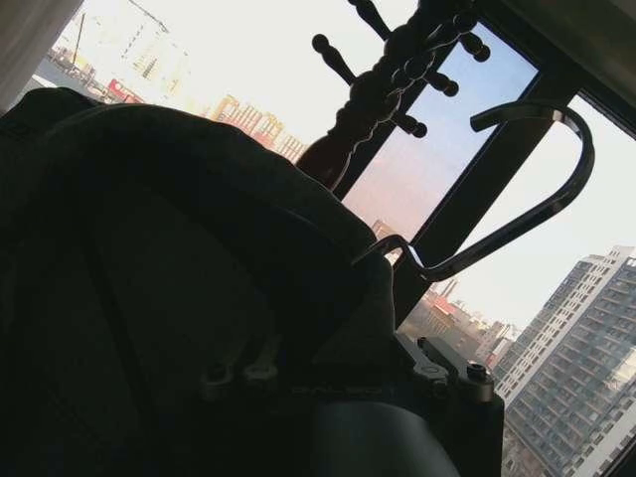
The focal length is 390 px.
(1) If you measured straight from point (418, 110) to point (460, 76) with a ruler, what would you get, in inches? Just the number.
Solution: 6.6
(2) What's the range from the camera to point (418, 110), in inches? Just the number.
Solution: 51.2
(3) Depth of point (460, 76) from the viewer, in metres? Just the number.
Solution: 1.266
